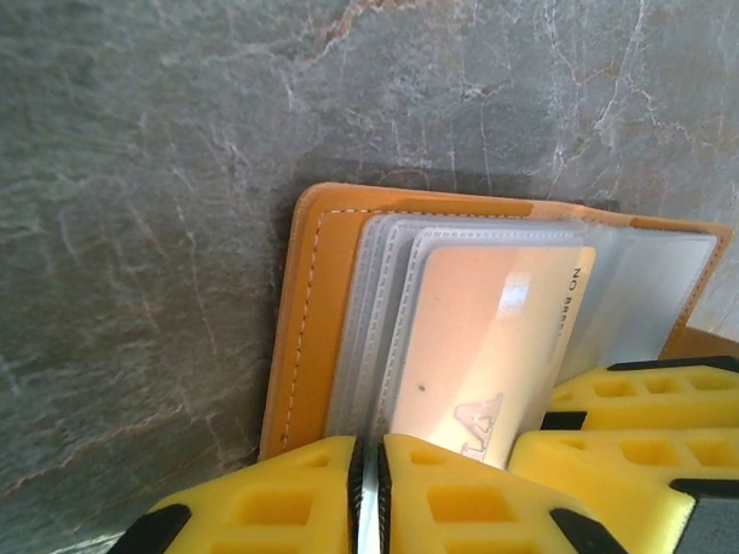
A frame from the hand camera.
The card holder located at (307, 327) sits 8 centimetres from the camera.
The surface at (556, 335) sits 11 centimetres from the camera.
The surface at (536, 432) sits 12 centimetres from the camera.
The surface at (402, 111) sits 8 centimetres from the camera.
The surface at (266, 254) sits 7 centimetres from the camera.
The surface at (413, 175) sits 9 centimetres from the camera.
